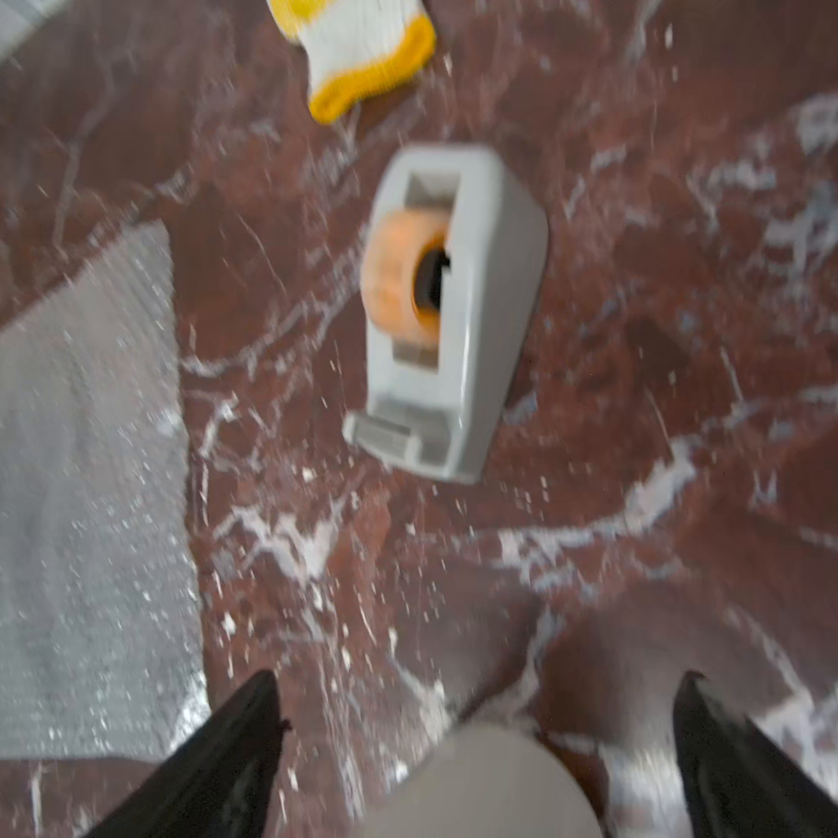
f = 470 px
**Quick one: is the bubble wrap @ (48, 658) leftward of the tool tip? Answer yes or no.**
Yes

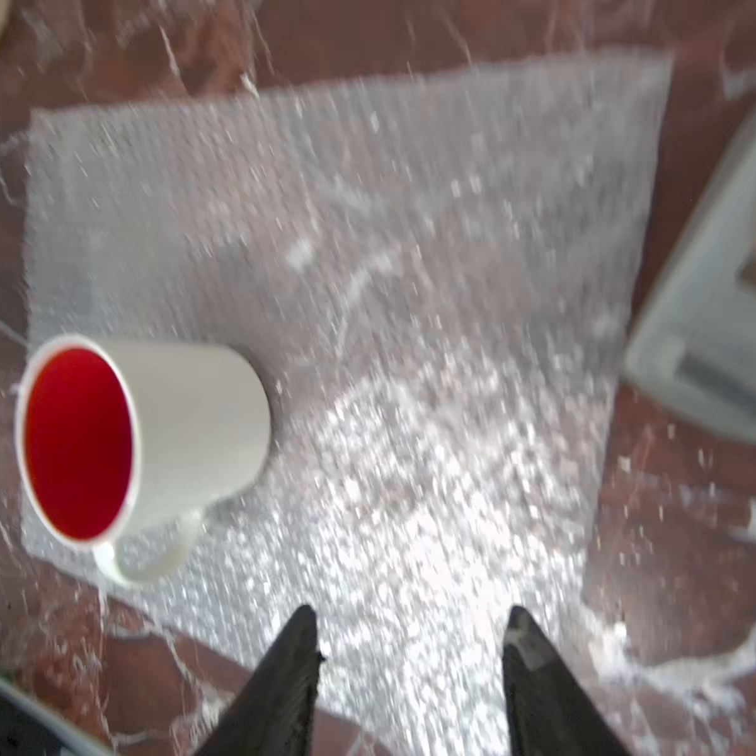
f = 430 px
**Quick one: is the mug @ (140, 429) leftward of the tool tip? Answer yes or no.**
Yes

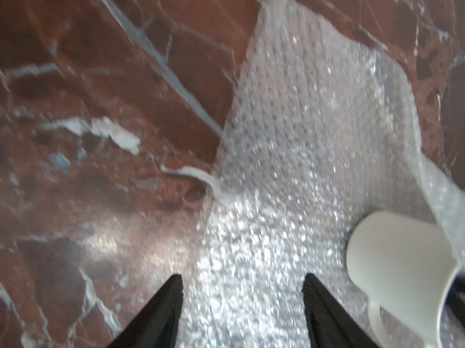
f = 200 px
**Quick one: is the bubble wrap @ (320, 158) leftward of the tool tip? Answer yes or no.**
No

